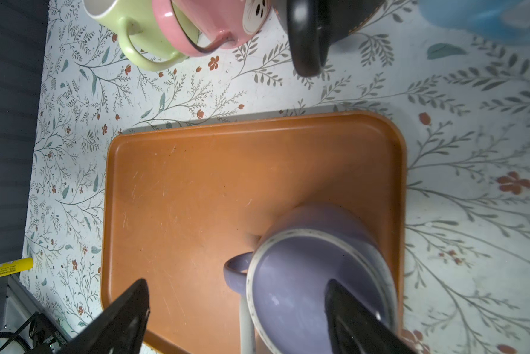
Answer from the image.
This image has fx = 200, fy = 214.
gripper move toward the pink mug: 0.3 centimetres left, 12.4 centimetres up, 17.0 centimetres forward
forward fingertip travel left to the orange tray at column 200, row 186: 15.5 centimetres
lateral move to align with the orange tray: 4.2 centimetres left
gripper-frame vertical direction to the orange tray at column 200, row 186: down
